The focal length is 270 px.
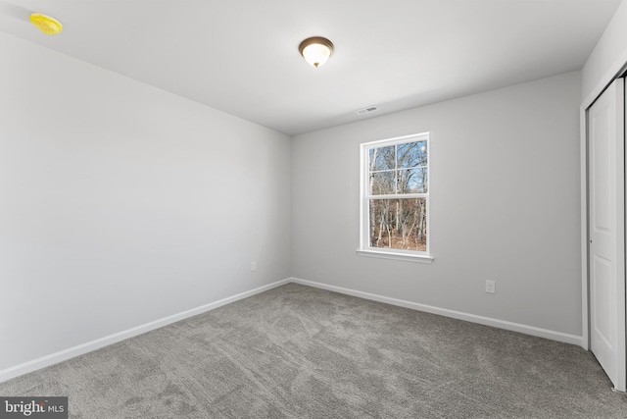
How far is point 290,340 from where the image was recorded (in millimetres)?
2570

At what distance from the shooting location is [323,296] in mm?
3824

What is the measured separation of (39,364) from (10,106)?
1966mm

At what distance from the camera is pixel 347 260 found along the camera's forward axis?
3.97 m

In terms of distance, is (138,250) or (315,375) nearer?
(315,375)

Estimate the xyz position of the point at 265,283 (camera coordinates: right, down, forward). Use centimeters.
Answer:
(-73, 111, 413)

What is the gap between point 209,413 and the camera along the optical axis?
1.65m

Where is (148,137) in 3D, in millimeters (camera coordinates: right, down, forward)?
(-1700, -737, 2811)

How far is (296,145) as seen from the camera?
15.0 ft

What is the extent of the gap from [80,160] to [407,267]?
11.7ft

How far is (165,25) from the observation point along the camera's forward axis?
6.31 ft

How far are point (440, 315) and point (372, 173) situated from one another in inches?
78.6

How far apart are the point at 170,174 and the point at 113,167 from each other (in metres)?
0.54

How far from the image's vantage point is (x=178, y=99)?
3.05 m

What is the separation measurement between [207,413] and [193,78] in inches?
109

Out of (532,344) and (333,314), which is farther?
(333,314)

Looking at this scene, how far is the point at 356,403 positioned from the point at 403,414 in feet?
0.92

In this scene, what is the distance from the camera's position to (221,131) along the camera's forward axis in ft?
11.6

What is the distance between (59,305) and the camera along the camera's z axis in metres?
2.23

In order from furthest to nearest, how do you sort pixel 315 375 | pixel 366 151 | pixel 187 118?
pixel 366 151, pixel 187 118, pixel 315 375

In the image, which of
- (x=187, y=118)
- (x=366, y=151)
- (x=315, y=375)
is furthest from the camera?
(x=366, y=151)

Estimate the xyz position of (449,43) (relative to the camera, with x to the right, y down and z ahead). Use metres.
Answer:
(1.05, -1.28, 2.11)

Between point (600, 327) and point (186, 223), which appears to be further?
point (186, 223)
